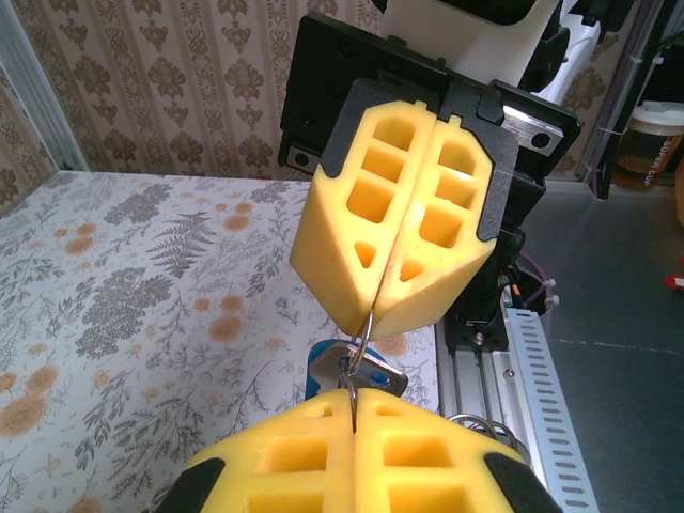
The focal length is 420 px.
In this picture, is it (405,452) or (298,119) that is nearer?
(405,452)

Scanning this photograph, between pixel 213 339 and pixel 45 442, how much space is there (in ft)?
0.609

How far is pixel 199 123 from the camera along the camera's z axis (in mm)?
783

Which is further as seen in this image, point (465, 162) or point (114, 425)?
point (114, 425)

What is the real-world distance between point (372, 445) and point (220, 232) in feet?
2.046

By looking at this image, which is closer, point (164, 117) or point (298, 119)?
point (298, 119)

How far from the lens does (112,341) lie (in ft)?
1.631

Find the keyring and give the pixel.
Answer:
(361,340)

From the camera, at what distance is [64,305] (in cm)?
54.2

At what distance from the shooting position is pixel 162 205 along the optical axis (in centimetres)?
71.2

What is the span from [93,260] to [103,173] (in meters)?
0.267

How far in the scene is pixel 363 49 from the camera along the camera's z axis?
133 mm

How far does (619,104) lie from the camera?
64.2 cm

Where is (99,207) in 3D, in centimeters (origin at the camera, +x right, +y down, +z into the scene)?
(-42.1, -8.5, 70.8)

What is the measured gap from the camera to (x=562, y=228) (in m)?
0.657

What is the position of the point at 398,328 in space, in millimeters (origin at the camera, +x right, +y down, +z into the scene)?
(13, 18, 107)

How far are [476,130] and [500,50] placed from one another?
3.6 centimetres

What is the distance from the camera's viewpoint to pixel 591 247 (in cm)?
62.0

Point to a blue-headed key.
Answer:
(325, 362)
